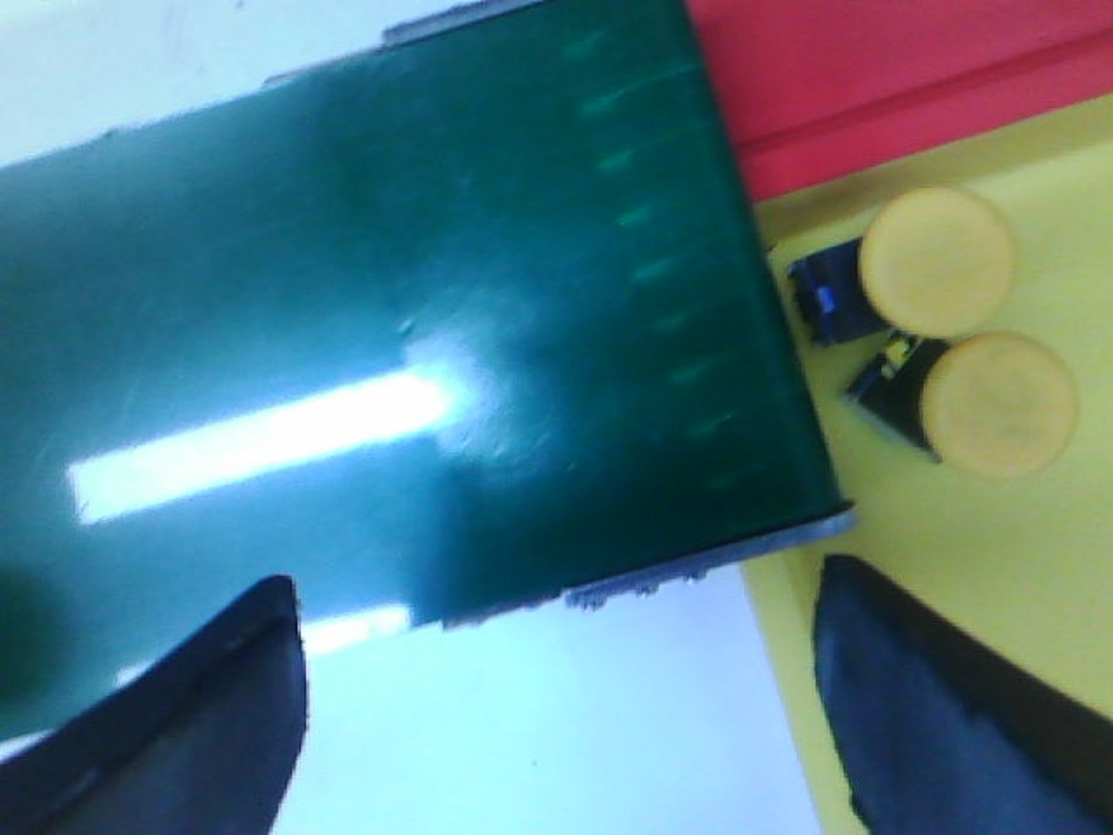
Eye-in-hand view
### Before the grasp: does the yellow round-capped push button at (936, 265) fit within a 2 inches grip aperture?
Yes

### What is the depth value of the yellow plastic tray?
The depth is 11 inches.

### Need depth of the yellow round-capped push button at (936, 265) from the camera.
The camera is 8 inches from the yellow round-capped push button at (936, 265).

